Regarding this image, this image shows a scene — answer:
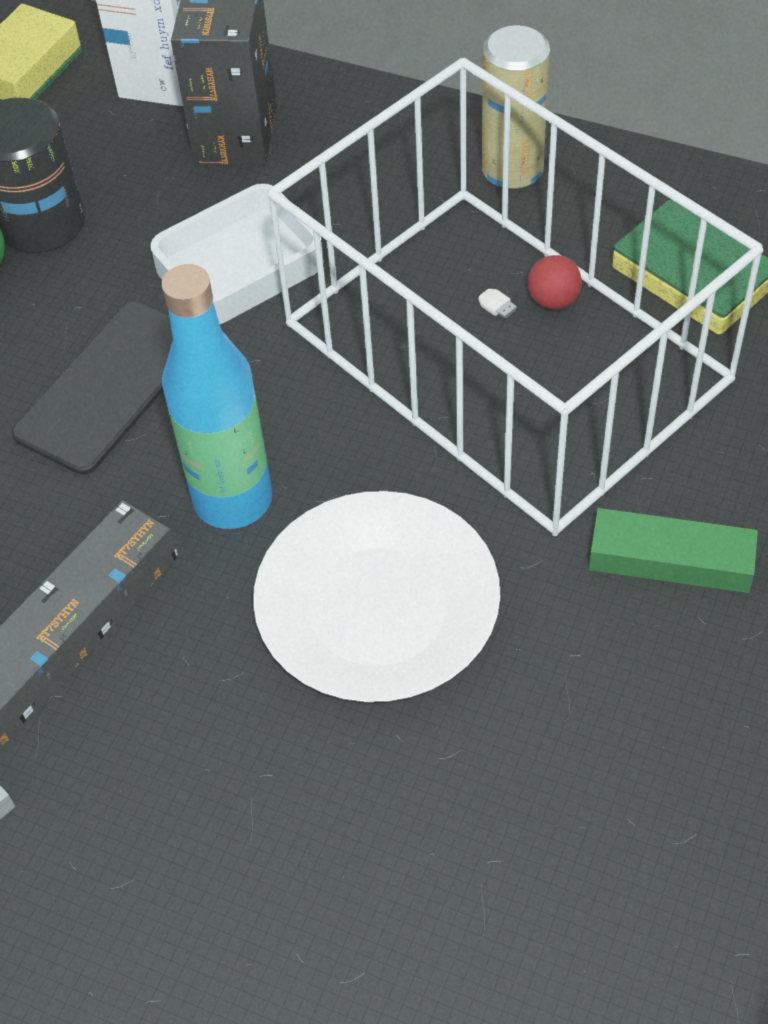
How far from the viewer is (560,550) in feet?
3.677

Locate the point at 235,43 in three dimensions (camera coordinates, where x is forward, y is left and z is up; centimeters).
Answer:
(125.6, 12.0, 37.7)

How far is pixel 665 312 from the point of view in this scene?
124.5 centimetres

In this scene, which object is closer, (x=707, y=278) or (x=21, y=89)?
(x=707, y=278)

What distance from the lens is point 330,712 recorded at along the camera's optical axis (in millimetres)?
1055

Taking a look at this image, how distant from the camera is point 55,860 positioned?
39.50 inches

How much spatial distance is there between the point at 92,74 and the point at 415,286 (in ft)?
1.330

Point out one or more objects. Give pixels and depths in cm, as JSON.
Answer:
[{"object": "plug", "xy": [497, 303], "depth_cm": 124.8}, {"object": "block", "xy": [674, 550], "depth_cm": 108.9}]

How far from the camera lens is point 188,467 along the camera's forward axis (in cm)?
109.8

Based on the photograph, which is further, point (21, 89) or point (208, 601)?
point (21, 89)

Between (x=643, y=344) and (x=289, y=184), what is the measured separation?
0.293 meters

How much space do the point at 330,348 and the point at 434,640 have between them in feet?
0.894

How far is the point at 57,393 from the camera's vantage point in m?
1.215

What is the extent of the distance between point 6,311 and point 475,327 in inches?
15.13

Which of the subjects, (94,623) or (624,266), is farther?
(624,266)

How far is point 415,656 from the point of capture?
1071 millimetres

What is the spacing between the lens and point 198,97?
1.305m

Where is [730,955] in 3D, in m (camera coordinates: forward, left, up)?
(0.949, -0.211, -0.270)
